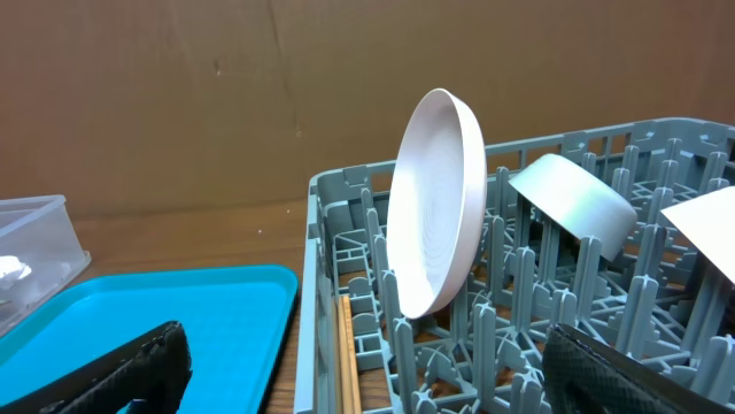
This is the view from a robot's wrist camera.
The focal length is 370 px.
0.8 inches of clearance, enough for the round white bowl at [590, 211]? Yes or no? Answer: no
